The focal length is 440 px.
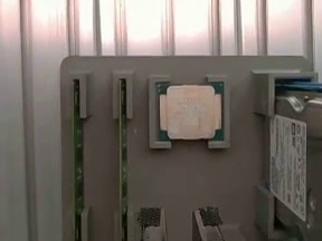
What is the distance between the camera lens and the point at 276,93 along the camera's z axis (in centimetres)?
33.3

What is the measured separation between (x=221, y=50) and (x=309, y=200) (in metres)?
0.15

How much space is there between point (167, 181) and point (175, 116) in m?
0.06

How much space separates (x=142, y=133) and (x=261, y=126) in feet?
0.32

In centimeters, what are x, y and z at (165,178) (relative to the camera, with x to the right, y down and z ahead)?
(0.4, 4.7, 36.7)

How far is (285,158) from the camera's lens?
0.31 m

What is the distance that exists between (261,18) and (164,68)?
3.66 inches

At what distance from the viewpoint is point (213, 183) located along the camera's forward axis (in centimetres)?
37.0

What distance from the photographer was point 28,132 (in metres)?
0.37

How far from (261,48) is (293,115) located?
0.317 ft

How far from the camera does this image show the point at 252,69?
1.195ft

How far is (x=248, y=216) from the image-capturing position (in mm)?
374

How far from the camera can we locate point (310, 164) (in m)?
0.27

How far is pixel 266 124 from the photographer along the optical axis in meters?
0.36

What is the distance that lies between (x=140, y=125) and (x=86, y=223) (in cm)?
8.8

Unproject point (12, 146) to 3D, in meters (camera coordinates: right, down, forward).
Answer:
(-0.123, 0.022, 0.366)

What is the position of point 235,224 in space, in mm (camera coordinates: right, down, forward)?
(61, 86, 374)

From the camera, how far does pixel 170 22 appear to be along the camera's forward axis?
0.37 meters
